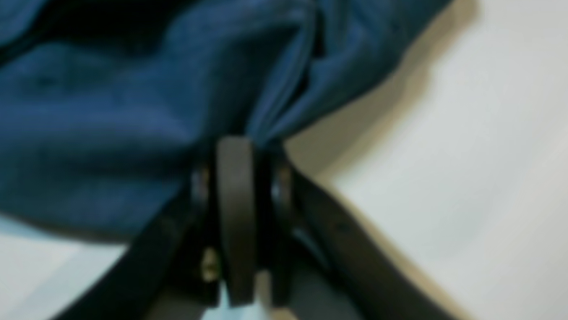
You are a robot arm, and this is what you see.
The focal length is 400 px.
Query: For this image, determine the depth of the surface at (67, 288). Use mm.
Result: It's roughly 112 mm from the lens.
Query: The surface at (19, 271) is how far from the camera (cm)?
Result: Roughly 11 cm from the viewpoint.
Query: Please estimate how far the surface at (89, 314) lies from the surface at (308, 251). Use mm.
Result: I'd say 42 mm.
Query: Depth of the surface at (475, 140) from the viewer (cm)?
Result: About 11 cm.
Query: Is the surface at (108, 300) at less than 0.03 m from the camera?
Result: no
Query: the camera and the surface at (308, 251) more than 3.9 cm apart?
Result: yes
